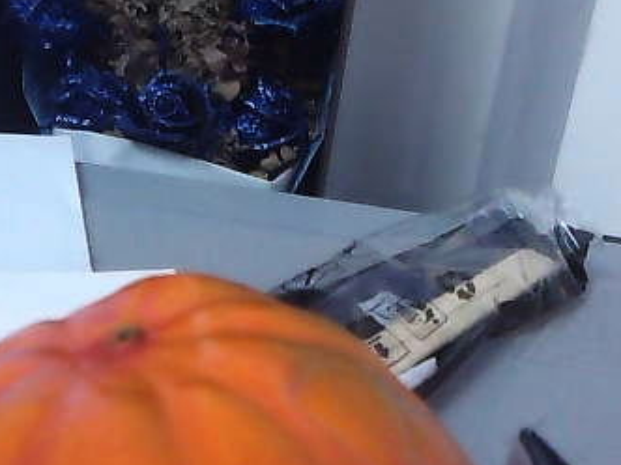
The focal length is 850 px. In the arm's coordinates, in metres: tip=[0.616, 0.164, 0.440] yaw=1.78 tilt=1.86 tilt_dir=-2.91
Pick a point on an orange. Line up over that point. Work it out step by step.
Orange: at (176, 432)
Spot straight below the gripper: (179, 441)
Error right in the image ~ 0.001 m
Error up in the image ~ -0.016 m
Image right, in the arm's axes = (cos(yaw), sin(yaw)) = (cos(1.78), sin(1.78)) = (-0.208, 0.978)
Image up, in the arm's axes = (-sin(yaw), cos(yaw)) = (-0.978, -0.208)
Move = error right * image right + error up * image up = 0.001 * (-0.208, 0.978) + (-0.016) * (-0.978, -0.208) = (0.015, 0.004) m
Goal = tip + move = (0.616, 0.164) + (0.015, 0.004) = (0.631, 0.168) m
Length of the move = sqrt(0.015**2 + 0.004**2) = 0.016 m
Lined up already (within 0.02 m)? 0.016 < 0.02, so yes
